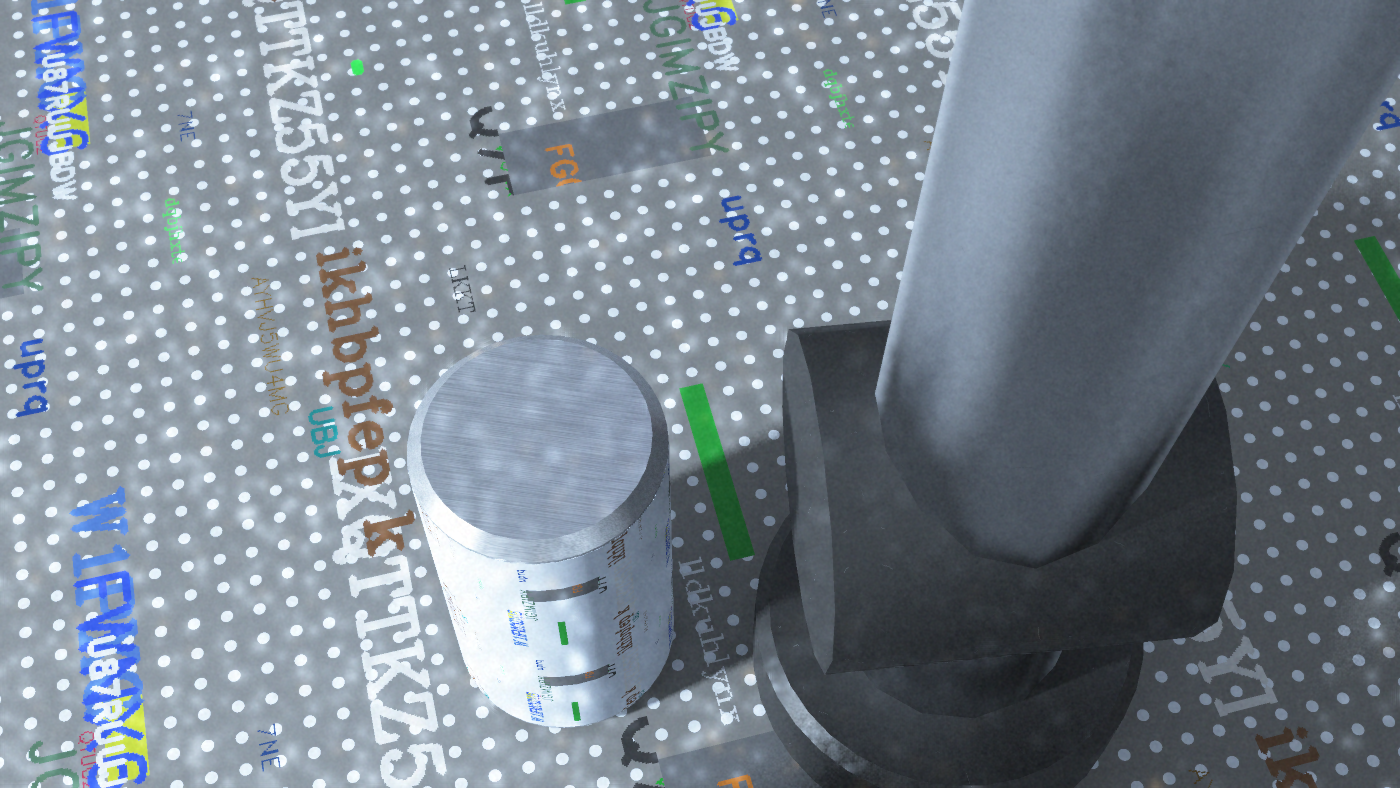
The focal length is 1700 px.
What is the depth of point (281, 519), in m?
0.55
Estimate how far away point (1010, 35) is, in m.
0.25
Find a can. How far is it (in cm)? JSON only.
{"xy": [549, 524], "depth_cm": 41.3}
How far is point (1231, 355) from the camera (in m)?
0.58
